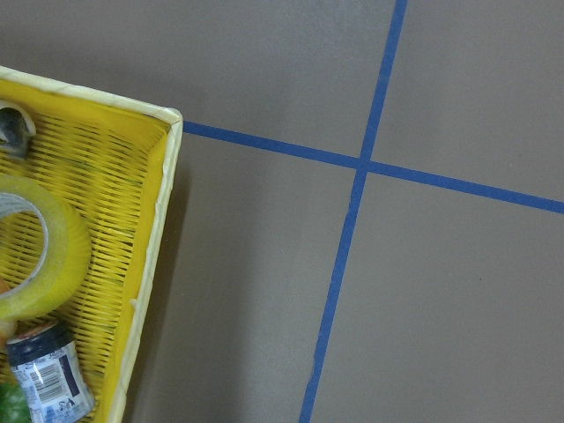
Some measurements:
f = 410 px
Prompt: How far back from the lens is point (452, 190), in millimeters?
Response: 367 millimeters

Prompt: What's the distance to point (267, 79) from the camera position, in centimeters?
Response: 36.5 centimeters

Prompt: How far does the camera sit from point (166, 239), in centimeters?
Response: 37.0 centimeters

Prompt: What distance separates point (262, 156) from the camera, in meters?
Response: 0.368 meters

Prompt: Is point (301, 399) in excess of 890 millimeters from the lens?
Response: no

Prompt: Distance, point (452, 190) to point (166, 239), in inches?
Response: 10.4 inches

